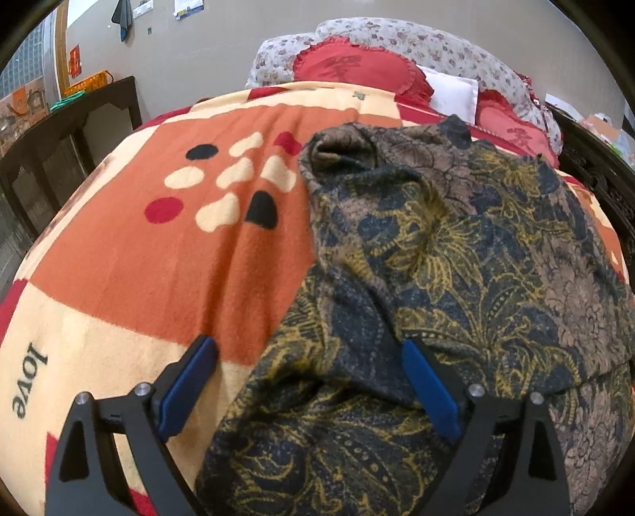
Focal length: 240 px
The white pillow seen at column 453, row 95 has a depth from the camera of 19.5 inches.
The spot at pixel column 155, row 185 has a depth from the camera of 6.7 inches.
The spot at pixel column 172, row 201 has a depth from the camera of 6.3 inches.
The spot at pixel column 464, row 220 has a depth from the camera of 6.0 inches.
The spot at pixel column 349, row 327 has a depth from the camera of 3.9 inches.
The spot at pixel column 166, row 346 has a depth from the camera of 4.0 inches.
